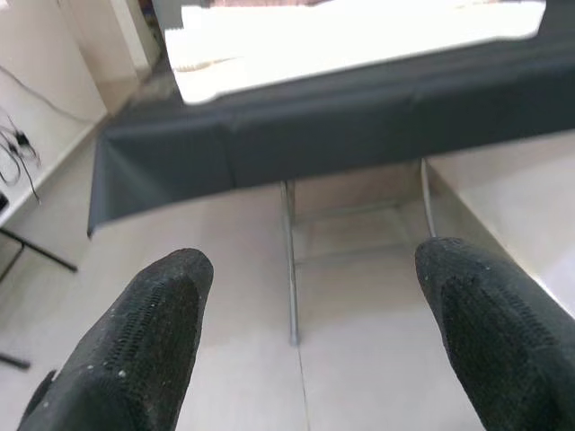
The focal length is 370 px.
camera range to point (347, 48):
19.8 in
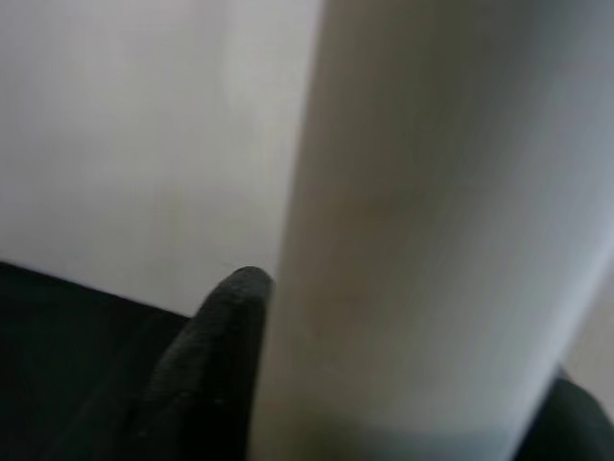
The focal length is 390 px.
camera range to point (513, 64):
2.9 in
